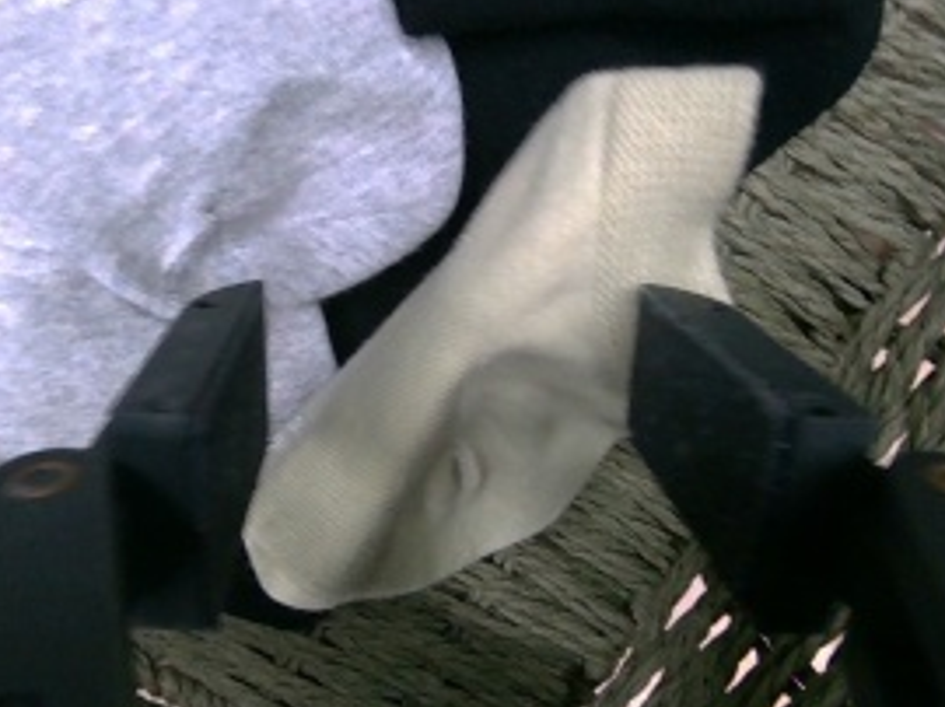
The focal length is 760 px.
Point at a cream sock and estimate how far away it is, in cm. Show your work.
Position in the image: (432, 460)
Edges: (310, 608), (753, 70)
Size in the image = √((753 - 310)² + (608 - 70)²) = 697 px
True size ≈ 9.3 cm
Distance = focal length × true size / size in the image = 760 × 9.3 / 697 = 10.1 cm
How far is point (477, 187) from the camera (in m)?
0.139
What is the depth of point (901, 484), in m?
0.064
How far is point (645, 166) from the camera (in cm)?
9.9
